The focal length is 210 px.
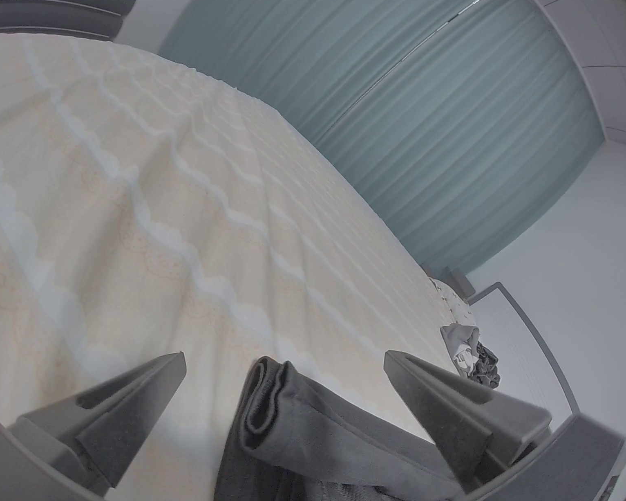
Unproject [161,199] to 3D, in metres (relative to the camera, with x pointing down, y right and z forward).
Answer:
(-0.038, -0.108, 0.127)

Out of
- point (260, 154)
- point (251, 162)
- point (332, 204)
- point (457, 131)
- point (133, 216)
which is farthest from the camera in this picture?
point (457, 131)

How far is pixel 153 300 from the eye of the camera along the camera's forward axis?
0.287 ft

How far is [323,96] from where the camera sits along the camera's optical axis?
129.1cm

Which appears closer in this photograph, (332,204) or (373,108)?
(332,204)

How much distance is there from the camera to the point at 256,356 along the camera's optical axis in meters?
0.117

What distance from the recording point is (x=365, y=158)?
1.465 meters

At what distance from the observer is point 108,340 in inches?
2.37

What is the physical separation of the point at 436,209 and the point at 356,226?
1.339m

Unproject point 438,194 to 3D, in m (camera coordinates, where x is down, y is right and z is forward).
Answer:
(-0.419, 0.966, 1.492)

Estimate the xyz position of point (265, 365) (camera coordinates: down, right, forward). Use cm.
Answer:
(6.8, -2.7, 11.4)

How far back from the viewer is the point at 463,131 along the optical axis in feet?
4.048

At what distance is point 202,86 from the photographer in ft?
1.257

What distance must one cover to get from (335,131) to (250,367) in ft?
5.238

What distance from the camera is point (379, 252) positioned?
58.2 cm

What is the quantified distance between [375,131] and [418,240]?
3.028 ft

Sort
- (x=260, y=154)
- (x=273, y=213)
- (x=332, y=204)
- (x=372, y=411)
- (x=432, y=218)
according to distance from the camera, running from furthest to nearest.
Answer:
(x=432, y=218)
(x=332, y=204)
(x=260, y=154)
(x=273, y=213)
(x=372, y=411)

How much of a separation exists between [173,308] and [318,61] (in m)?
1.718

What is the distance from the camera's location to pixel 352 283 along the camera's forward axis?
0.296m

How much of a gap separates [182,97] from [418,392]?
453 millimetres

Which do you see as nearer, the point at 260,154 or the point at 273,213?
the point at 273,213

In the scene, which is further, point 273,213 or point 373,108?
point 373,108

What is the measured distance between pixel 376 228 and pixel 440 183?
1017 millimetres
